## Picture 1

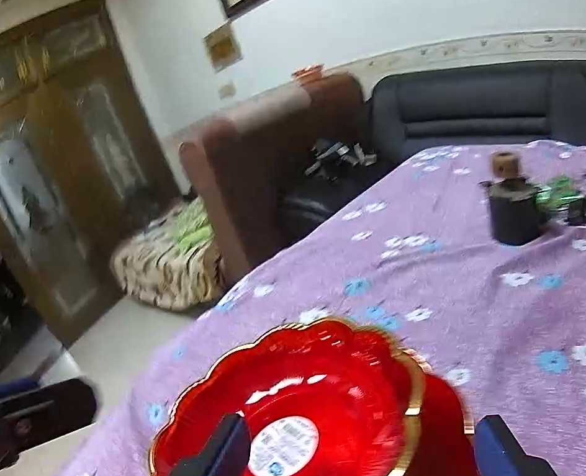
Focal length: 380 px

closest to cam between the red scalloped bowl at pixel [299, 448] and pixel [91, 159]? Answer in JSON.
{"answer": "red scalloped bowl at pixel [299, 448]"}
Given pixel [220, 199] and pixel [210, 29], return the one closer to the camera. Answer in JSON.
{"answer": "pixel [220, 199]"}
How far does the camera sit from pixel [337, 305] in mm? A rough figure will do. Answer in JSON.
{"answer_mm": 363}
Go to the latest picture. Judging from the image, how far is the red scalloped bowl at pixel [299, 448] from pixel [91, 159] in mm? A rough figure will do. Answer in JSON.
{"answer_mm": 3286}
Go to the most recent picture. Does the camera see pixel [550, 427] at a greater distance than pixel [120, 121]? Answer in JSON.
{"answer": false}
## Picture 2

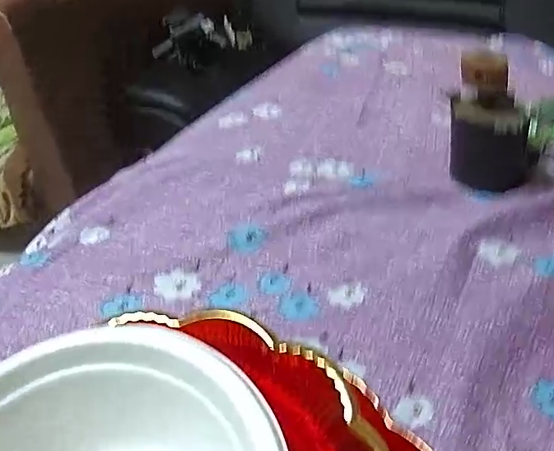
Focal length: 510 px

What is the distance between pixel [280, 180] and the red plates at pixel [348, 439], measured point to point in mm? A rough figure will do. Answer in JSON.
{"answer_mm": 261}
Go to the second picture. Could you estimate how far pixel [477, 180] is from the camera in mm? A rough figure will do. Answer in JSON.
{"answer_mm": 337}
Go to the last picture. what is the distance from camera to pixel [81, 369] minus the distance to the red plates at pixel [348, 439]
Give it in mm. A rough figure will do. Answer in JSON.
{"answer_mm": 20}
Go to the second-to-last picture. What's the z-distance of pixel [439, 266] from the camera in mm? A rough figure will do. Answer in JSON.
{"answer_mm": 359}
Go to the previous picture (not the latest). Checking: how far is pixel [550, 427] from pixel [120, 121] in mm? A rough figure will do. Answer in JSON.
{"answer_mm": 3515}
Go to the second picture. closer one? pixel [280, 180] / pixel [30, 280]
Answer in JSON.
{"answer": "pixel [30, 280]"}
